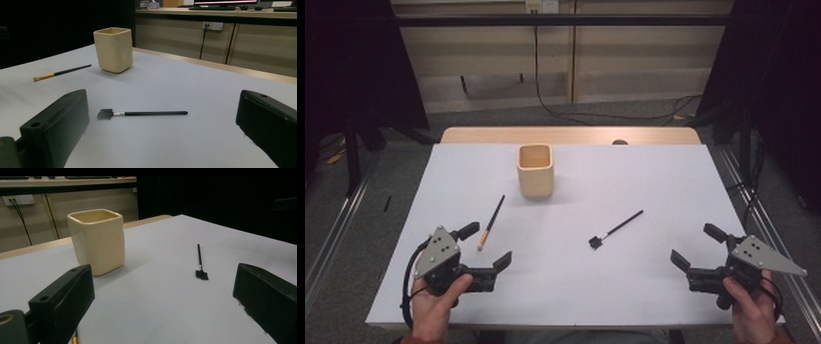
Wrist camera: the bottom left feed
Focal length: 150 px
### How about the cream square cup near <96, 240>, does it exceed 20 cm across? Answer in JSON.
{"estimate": false}

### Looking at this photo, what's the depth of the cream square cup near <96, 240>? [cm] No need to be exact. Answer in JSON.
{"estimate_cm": 26}

